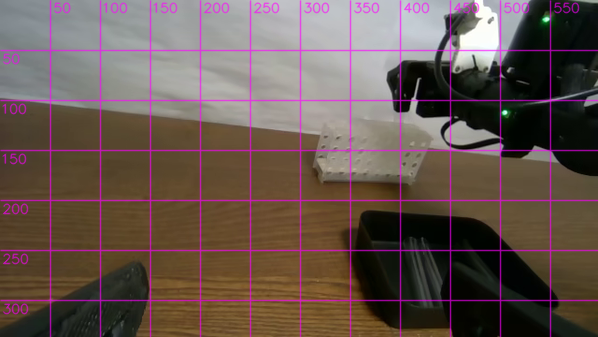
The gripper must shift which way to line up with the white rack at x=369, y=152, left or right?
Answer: Right.
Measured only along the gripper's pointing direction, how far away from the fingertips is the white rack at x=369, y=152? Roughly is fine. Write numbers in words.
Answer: Three hundred ninety-one millimetres.
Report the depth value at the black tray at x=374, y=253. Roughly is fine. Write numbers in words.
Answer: Three hundred twenty-two millimetres.
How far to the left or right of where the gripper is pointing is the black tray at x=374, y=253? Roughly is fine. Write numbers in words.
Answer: Seventy-five millimetres to the right.
